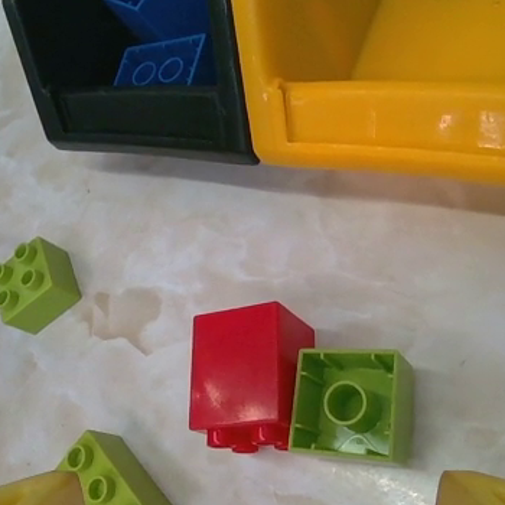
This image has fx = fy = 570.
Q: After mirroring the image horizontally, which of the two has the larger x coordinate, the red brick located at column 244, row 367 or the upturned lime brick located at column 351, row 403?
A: the red brick
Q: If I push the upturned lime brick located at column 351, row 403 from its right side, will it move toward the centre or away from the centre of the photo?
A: toward the centre
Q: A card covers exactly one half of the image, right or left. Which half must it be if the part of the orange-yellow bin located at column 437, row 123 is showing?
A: left
